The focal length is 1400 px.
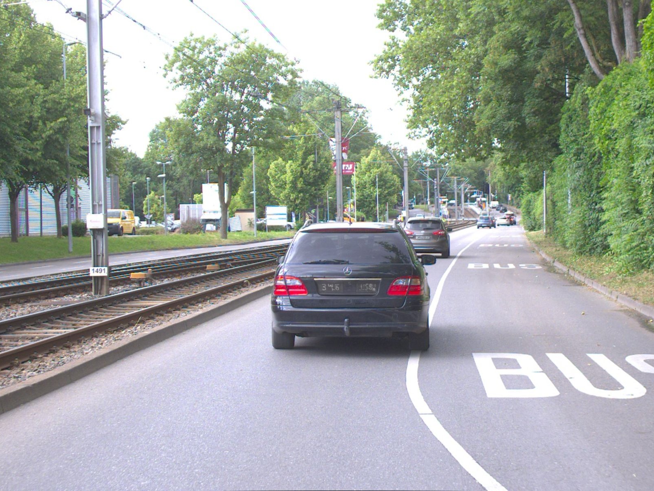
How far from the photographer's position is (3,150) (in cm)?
6470

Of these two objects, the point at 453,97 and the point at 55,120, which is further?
the point at 55,120

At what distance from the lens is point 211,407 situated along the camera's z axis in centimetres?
1125

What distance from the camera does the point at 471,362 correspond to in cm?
1495

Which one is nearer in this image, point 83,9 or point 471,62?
point 83,9

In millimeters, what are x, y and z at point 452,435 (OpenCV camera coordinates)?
(878, 1321, 9784)

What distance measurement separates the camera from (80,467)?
27.8ft

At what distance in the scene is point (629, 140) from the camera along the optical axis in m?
31.2

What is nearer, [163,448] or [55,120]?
[163,448]

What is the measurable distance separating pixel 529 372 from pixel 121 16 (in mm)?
16181

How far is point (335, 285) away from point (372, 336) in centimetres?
66

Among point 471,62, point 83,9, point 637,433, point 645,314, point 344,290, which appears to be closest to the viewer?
point 637,433

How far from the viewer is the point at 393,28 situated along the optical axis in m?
68.6

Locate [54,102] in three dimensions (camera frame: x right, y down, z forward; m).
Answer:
(-14.08, -7.36, 72.64)

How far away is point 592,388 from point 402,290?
260cm

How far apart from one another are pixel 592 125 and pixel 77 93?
3933cm

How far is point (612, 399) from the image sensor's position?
1186 centimetres

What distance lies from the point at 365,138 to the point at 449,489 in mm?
67383

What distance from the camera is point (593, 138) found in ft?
130

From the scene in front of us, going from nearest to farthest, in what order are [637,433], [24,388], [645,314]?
[637,433]
[24,388]
[645,314]

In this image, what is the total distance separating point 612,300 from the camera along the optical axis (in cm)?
2571

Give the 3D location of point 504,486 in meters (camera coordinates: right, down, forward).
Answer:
(1.01, 1.35, 7.94)

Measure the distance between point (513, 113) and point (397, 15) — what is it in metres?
24.0
